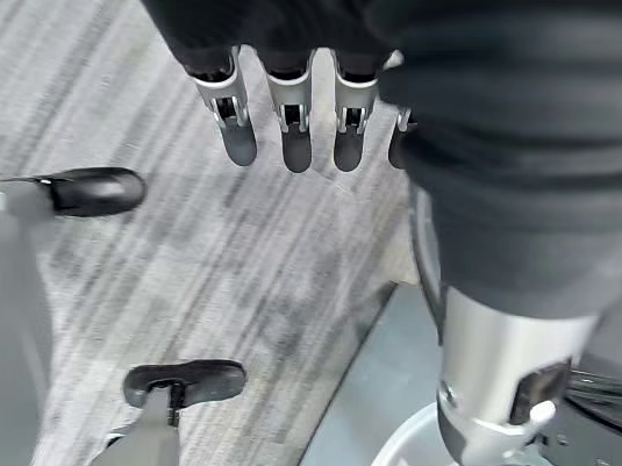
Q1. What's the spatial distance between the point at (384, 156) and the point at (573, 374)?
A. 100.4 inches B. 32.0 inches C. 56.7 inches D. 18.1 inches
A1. D

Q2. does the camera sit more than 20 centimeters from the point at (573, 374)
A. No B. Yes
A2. B

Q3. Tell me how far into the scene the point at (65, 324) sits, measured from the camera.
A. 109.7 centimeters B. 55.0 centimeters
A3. B

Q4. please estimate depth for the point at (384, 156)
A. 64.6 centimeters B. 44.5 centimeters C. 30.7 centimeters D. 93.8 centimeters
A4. A

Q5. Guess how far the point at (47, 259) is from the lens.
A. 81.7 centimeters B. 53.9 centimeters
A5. B

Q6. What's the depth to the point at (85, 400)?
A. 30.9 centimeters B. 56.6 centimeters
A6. B

